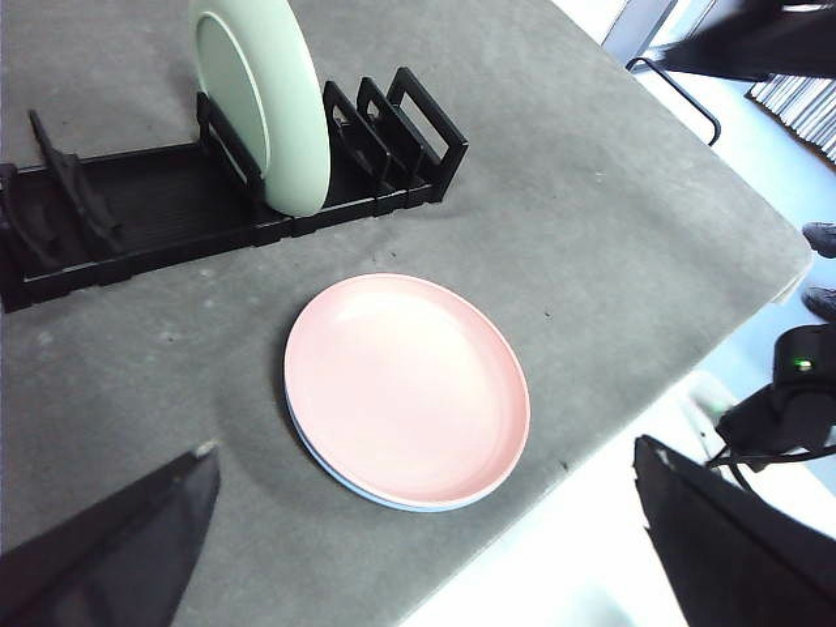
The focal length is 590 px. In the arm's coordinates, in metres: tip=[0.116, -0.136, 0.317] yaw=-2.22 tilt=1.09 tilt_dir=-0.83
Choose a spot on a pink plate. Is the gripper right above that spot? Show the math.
Pink plate: at (405, 384)
Going straight down, the gripper lands: below the picture
Offset right in the picture ~ 0.074 m
Offset up in the picture ~ 0.212 m
Picture right, in the arm's axes = (cos(yaw), sin(yaw)) = (cos(-2.22), sin(-2.22)) = (-0.605, -0.797)
Picture up, in the arm's axes = (-sin(yaw), cos(yaw)) = (0.797, -0.605)
Move = offset right * picture right + offset up * picture up = 0.074 * (-0.605, -0.797) + 0.212 * (0.797, -0.605) = (0.124, -0.187) m
Target = tip + move = (0.116, -0.136) + (0.124, -0.187) = (0.240, -0.323) m
Distance to move = sqrt(0.124**2 + (-0.187)**2) = 0.224 m
Lined up (within 0.02 m)? 0.224 >= 0.02, so no
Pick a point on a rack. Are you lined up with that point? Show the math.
Rack: at (99, 221)
Going straight down, the gripper lands: below the picture
Offset right in the picture ~ -0.180 m
Offset up in the picture ~ 0.295 m
Picture right, in the arm's axes = (cos(yaw), sin(yaw)) = (cos(-2.22), sin(-2.22)) = (-0.605, -0.797)
Picture up, in the arm's axes = (-sin(yaw), cos(yaw)) = (0.797, -0.605)
Move = offset right * picture right + offset up * picture up = -0.180 * (-0.605, -0.797) + 0.295 * (0.797, -0.605) = (0.344, -0.035) m
Target = tip + move = (0.116, -0.136) + (0.344, -0.035) = (0.460, -0.171) m
Distance to move = sqrt(0.344**2 + (-0.035)**2) = 0.346 m
Lined up (within 0.02 m)? 0.346 >= 0.02, so no
